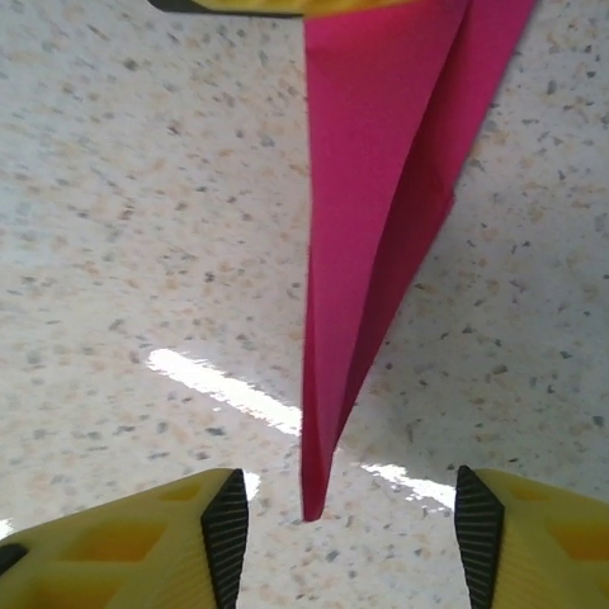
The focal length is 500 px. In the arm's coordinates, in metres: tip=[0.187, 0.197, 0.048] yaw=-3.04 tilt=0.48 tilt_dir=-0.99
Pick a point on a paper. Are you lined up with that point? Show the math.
Paper: at (402, 76)
Going straight down, the gripper lands at: (387, 433)
Gap right in the picture ≈ 0.005 m
Gap up in the picture ≈ 0.091 m
Picture right, in the arm's axes = (cos(yaw), sin(yaw)) = (cos(-3.04), sin(-3.04)) = (-0.995, -0.101)
Picture up, in the arm's axes = (-sin(yaw), cos(yaw)) = (0.101, -0.995)
Move = gap right · picture right + gap up · picture up = 0.005 · (-0.995, -0.101) + 0.091 · (0.101, -0.995) = (0.004, -0.091) m
Target = tip + move = (0.187, 0.197) + (0.004, -0.091) = (0.191, 0.106) m
Length of the move = √(0.004² + (-0.091)²) = 0.091 m
Lined up (within 0.02 m)? 0.091 ≥ 0.02, so no
